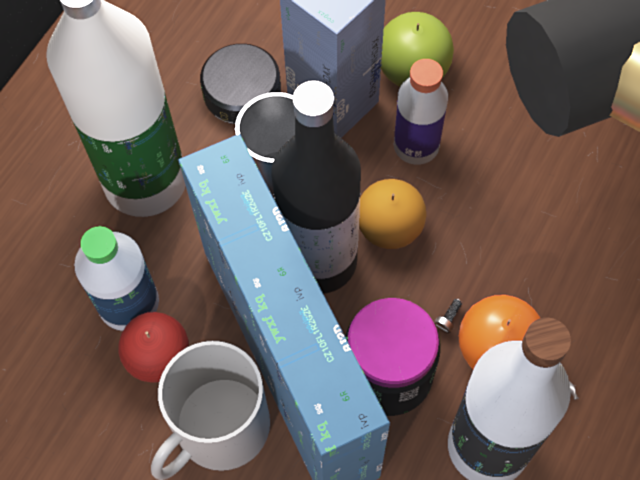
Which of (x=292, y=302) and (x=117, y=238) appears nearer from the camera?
(x=292, y=302)

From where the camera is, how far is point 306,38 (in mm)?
983

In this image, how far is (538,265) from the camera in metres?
1.046

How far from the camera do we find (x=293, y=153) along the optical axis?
84.0cm

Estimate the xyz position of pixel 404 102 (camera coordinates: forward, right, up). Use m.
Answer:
(1.010, 0.082, 0.133)

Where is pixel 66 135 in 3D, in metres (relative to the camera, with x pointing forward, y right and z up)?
(1.117, -0.271, 0.112)

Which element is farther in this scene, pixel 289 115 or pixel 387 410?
pixel 289 115

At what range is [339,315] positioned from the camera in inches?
40.44

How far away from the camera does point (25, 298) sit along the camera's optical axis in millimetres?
1040

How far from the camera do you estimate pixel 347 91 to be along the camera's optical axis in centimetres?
103.9

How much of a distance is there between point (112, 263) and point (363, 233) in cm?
25.2

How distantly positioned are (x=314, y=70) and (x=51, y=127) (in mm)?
303

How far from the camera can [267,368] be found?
91.1cm

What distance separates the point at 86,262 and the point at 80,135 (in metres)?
0.121

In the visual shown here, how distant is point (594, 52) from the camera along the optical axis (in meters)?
0.706

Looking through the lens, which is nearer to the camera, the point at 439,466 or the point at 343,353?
the point at 343,353

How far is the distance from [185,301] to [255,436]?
17.8 cm
